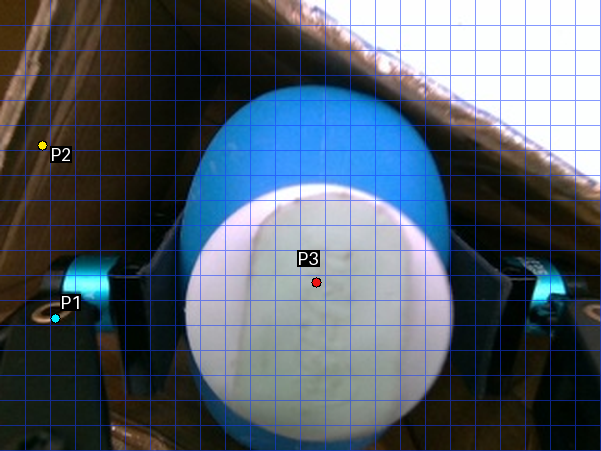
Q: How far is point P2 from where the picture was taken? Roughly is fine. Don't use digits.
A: Nine centimetres
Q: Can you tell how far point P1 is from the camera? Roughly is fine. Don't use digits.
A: Six centimetres
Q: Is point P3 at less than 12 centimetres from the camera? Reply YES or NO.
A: YES
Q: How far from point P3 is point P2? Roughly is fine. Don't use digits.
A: Seven centimetres
